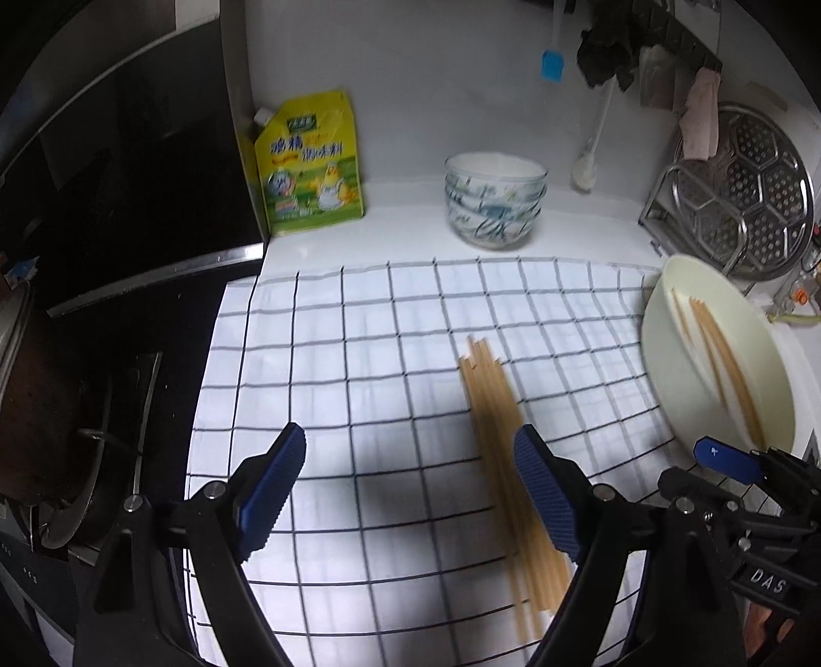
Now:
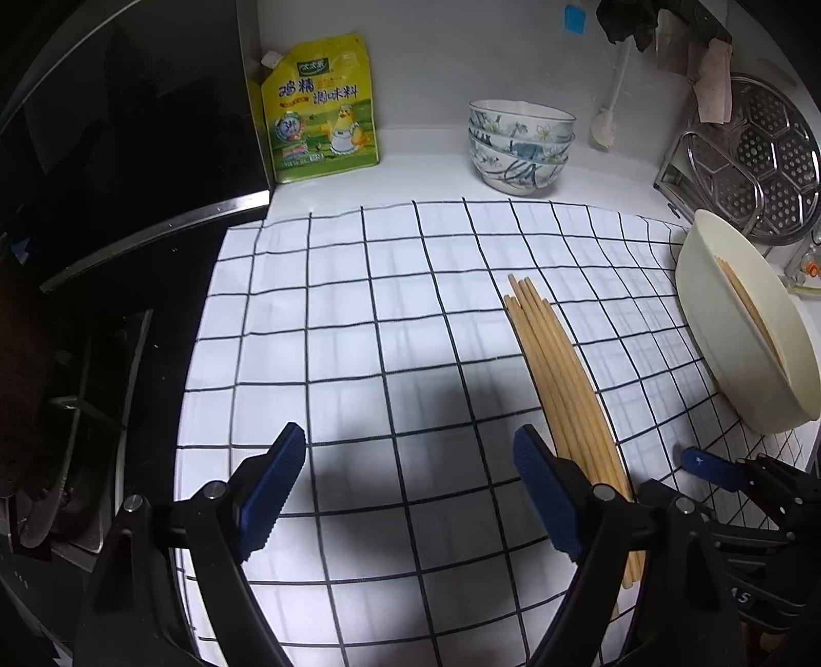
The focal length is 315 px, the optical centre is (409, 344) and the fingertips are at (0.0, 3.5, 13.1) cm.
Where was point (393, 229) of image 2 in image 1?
[368, 292]
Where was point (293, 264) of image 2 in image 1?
[281, 323]
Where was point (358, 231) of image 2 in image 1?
[338, 293]
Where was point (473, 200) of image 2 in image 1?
[443, 261]
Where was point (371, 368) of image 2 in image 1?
[341, 420]
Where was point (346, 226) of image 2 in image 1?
[327, 288]
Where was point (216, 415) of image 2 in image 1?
[217, 452]
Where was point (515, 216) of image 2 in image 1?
[481, 276]
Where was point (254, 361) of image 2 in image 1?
[248, 409]
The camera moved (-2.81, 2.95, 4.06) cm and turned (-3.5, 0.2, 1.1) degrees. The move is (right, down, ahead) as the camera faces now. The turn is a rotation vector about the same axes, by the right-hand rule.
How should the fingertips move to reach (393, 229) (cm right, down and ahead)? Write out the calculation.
In image 1: (368, 292)
Lens distortion: too large to triangulate
Depth by eye ≈ 25.1 cm
Right of the camera ≈ -1.4 cm
Down from the camera ≈ -9.6 cm
Offset = (right, down, depth) - fingertips = (-1.4, -9.6, 25.1) - (0.0, 3.5, 13.1) = (-1.4, -13.1, 12.0) cm
Between the fingers? no
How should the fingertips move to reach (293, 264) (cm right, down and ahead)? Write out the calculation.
In image 1: (281, 323)
Lens distortion: too large to triangulate
Depth by eye ≈ 22.9 cm
Right of the camera ≈ -9.1 cm
Down from the camera ≈ -6.2 cm
Offset = (right, down, depth) - fingertips = (-9.1, -6.2, 22.9) - (0.0, 3.5, 13.1) = (-9.1, -9.7, 9.8) cm
Between the fingers? no
